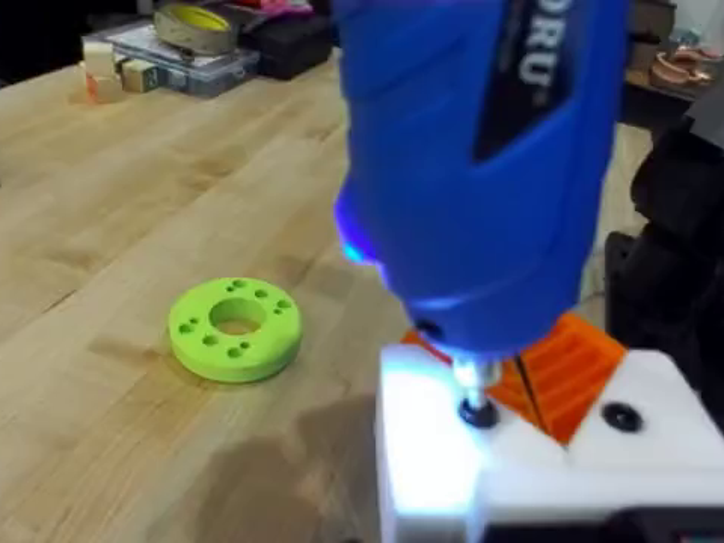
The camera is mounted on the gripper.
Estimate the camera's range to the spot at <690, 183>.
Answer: 0.413 m
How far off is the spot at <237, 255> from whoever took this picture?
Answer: 0.456 m
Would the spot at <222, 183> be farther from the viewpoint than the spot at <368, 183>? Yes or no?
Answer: Yes
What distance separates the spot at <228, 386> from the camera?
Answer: 0.347 m
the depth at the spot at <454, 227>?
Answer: 0.107 m
